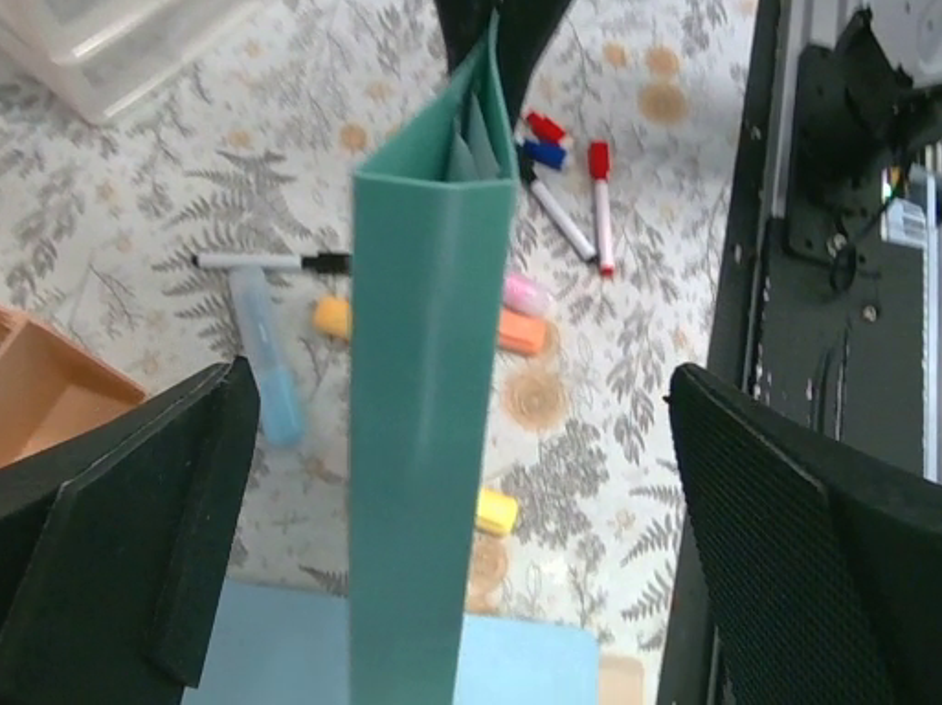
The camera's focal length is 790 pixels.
Operator: In the photo, does the blue tube @ (246, 278) need to be moved right or left to come in line with the stationary gripper?
Robot: right
Operator: In the frame, is the blue tube @ (246, 278) to the right or to the left of the thin teal plastic folder @ (399, 586)?
Robot: left
Operator: The thin teal plastic folder @ (399, 586) is staying where it is; to get the blue tube @ (246, 278) there, must it go farther from the camera or closer to it?
Robot: closer
Operator: Down or up in the picture: which way must the blue tube @ (246, 278) go to end up at the thin teal plastic folder @ (399, 586)?
Robot: down
